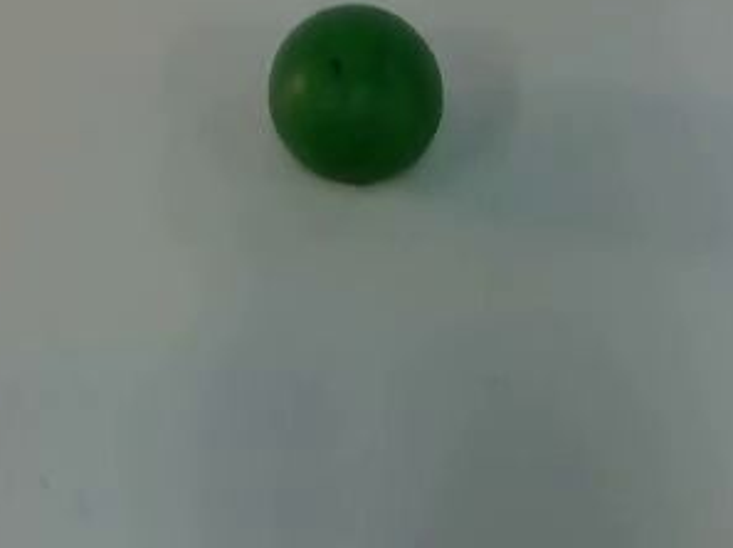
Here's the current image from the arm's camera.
Q: How wide does the green ball measure?
A: 10 millimeters
B: 21 millimeters
C: 42 millimeters
D: 85 millimeters
A: C: 42 millimeters
Q: From where this photo was taken, how far away is the green ball?
A: 366 millimeters
B: 768 millimeters
C: 1611 millimeters
A: A: 366 millimeters
